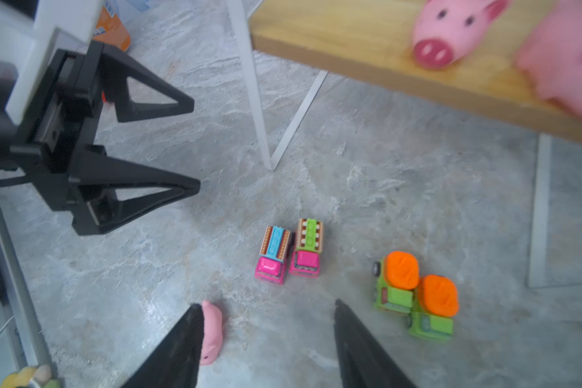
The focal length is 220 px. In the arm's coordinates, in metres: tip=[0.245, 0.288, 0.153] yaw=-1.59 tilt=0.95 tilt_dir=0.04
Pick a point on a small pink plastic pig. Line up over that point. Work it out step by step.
Small pink plastic pig: pixel (459, 13)
Going straight down, the gripper lands at: (278, 313)
Offset right in the image ≈ 0.089 m
Offset up in the image ≈ 0.109 m
Image right, in the arm's axes = (cos(yaw), sin(yaw)) = (cos(-1.59), sin(-1.59)) = (-0.019, -1.000)
Image up, in the arm's axes = (-sin(yaw), cos(yaw)) = (1.000, -0.019)
Move = offset right × image right + offset up × image up = 0.089 × (-0.019, -1.000) + 0.109 × (1.000, -0.019) = (0.107, -0.091) m
Target = tip + move = (0.245, 0.288) + (0.107, -0.091) = (0.352, 0.197) m
Distance to move = √(0.107² + (-0.091)²) = 0.140 m
Already lined up (within 0.02 m)? 0.140 ≥ 0.02, so no
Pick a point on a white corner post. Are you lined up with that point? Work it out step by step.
White corner post: pixel (240, 31)
Going straight down, the gripper lands at: (278, 313)
Offset right in the image ≈ -0.014 m
Offset up in the image ≈ 0.152 m
Image right, in the arm's axes = (cos(yaw), sin(yaw)) = (cos(-1.59), sin(-1.59)) = (-0.019, -1.000)
Image up, in the arm's axes = (-sin(yaw), cos(yaw)) = (1.000, -0.019)
Move = offset right × image right + offset up × image up = -0.014 × (-0.019, -1.000) + 0.152 × (1.000, -0.019) = (0.152, 0.011) m
Target = tip + move = (0.245, 0.288) + (0.152, 0.011) = (0.397, 0.299) m
Distance to move = √(0.152² + 0.011²) = 0.152 m
Lined up (within 0.02 m)? 0.152 ≥ 0.02, so no
